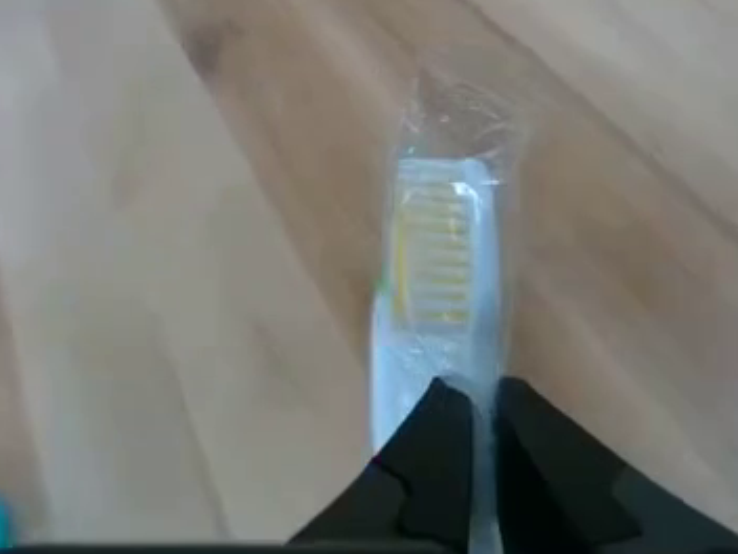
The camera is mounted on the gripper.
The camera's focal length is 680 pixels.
Depth to the spot at 430,152, please. No need to be exact.
0.17 m

Depth to the spot at 200,422, please. No need to be exact.
0.16 m

Depth to the spot at 235,24, please. No need to be exact.
0.23 m

Depth to the spot at 409,473, please. No need to be exact.
0.07 m

Depth to the spot at 216,166, please. No need to be exact.
0.20 m

Depth to the spot at 558,387, please. No need to be exact.
0.13 m

what depth is the spot at 680,231 at
No need to be exact.
0.13 m

